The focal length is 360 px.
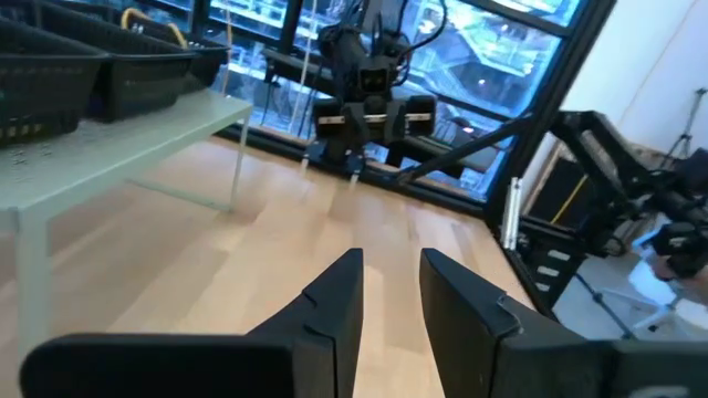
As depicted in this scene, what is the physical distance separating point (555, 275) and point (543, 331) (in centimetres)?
86.0

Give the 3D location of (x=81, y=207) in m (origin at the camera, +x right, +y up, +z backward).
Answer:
(-0.317, -0.006, -0.407)

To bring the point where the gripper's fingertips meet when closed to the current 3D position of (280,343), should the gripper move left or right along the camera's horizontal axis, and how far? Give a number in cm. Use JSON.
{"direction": "left", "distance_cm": 1.8}

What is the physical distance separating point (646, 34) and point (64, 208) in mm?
3720

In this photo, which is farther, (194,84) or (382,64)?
(382,64)

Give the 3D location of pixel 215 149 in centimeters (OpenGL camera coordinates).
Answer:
(-27.0, 10.0, -67.8)

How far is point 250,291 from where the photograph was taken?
37.1cm

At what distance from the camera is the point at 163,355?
3.5cm

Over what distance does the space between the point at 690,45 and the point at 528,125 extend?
3.23 metres

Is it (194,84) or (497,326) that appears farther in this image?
(194,84)

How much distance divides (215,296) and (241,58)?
329.9 centimetres

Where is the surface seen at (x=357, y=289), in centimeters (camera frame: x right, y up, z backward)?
(0.0, -1.9, -8.0)

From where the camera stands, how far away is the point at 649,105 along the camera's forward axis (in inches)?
115.04

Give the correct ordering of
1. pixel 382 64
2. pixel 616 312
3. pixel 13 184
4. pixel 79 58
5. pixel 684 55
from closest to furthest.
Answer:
1. pixel 13 184
2. pixel 79 58
3. pixel 382 64
4. pixel 616 312
5. pixel 684 55

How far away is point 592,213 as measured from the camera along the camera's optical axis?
31.04 inches

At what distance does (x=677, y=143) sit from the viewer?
302.8 centimetres

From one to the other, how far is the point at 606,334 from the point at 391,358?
2.40 meters

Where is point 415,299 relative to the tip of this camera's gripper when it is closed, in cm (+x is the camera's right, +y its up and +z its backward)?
(6.3, -10.2, -33.9)

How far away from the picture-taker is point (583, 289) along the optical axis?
2.59 meters

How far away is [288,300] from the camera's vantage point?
0.38m

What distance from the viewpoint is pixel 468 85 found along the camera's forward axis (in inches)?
133.39

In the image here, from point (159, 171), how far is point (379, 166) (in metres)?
0.48

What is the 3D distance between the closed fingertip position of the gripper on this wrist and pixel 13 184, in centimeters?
18.6

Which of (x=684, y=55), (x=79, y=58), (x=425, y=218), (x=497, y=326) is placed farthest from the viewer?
(x=684, y=55)

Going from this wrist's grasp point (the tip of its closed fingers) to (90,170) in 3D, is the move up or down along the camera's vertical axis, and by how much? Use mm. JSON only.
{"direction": "up", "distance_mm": 37}

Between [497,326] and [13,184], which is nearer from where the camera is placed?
[497,326]

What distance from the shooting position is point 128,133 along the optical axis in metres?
0.26
